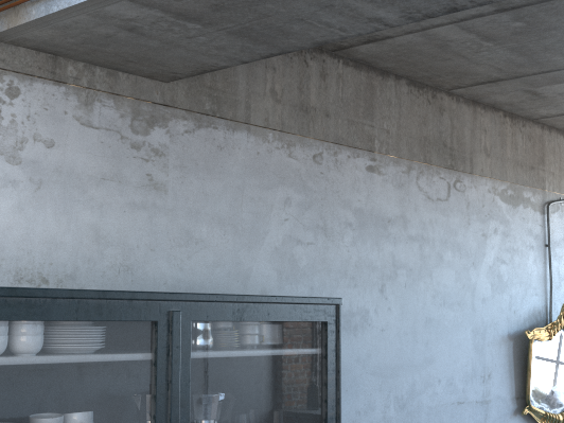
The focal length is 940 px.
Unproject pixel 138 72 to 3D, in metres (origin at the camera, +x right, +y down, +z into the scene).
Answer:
(-0.73, -0.71, 4.77)

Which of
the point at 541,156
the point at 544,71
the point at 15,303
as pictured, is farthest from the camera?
the point at 541,156

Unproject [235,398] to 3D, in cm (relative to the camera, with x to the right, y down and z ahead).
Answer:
(-22, 88, 441)

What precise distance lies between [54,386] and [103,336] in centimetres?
30

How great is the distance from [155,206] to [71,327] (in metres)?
1.24

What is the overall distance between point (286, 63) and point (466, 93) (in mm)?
2036

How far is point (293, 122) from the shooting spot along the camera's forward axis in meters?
5.75

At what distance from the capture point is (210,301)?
14.1 feet

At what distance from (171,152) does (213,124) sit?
1.21 feet

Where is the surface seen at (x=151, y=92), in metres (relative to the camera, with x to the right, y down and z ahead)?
(-0.69, -0.62, 4.90)

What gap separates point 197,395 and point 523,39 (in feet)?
10.2

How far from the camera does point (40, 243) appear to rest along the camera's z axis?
170 inches

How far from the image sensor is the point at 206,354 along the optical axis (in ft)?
14.1

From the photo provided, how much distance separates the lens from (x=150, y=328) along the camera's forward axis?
13.3 ft

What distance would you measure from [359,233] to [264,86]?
1239mm

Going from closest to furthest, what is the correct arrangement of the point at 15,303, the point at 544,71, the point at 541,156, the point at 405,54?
the point at 15,303 < the point at 405,54 < the point at 544,71 < the point at 541,156

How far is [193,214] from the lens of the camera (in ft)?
16.6

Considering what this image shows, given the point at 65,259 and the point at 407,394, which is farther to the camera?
the point at 407,394

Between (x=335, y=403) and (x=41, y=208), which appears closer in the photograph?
(x=41, y=208)

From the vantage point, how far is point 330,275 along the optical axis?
5.92 meters

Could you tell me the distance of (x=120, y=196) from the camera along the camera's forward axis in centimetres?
470

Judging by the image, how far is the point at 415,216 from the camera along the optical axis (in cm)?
669

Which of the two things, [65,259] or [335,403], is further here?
[335,403]
